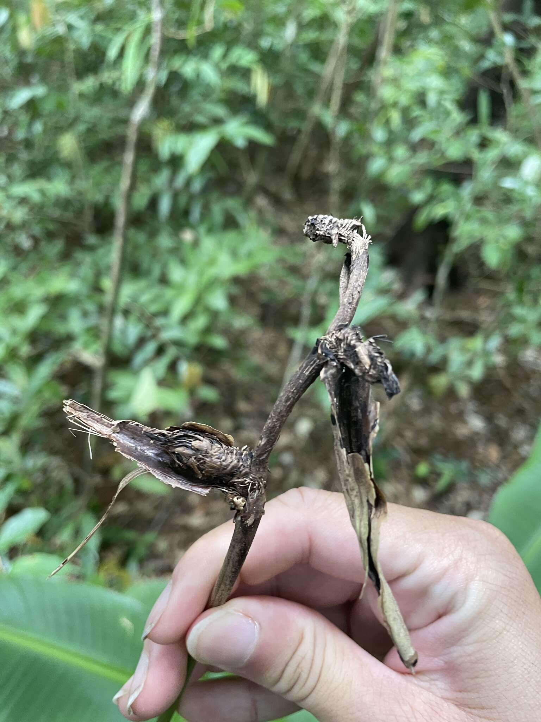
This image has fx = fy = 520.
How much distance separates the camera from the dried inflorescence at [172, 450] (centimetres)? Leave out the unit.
12.7
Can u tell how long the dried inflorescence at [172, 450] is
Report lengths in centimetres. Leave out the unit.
4.7
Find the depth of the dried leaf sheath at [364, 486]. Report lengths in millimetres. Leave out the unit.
108
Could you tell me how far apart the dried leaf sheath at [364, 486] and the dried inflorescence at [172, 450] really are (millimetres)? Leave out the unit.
47
